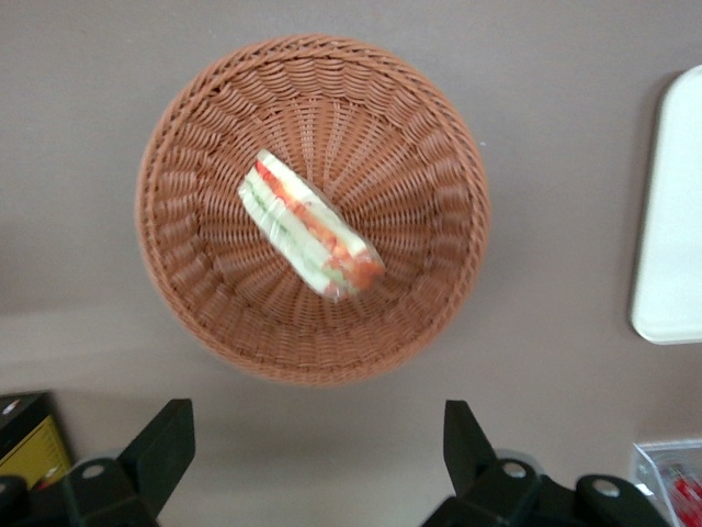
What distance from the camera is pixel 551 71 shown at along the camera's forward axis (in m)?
0.37

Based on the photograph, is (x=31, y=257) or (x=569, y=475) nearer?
(x=31, y=257)

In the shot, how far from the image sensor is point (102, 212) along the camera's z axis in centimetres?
40.1

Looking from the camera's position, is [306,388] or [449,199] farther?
[306,388]

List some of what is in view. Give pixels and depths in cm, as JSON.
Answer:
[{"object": "brown table", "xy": [550, 99], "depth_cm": 37.6}, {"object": "basket", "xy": [174, 219], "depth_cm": 37.3}, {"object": "sandwich", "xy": [310, 225], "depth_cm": 30.7}]

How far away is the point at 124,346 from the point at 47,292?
0.296ft

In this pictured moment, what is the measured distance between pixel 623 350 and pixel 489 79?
1.037 feet

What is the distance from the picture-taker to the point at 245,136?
14.76 inches

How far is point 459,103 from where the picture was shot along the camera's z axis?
375mm

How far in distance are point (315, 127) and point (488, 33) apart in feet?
0.55

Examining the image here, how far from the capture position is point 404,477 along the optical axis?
1.641 ft

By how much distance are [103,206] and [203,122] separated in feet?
0.46

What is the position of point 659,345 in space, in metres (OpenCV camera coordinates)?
(0.327, 0.081, 0.452)

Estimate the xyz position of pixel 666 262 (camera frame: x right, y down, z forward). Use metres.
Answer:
(0.312, -0.006, 0.422)

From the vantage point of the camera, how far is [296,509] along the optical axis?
0.51 m

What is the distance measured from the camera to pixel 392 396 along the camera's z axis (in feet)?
1.53

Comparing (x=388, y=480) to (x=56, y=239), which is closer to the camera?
(x=56, y=239)

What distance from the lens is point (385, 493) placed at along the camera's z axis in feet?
1.66
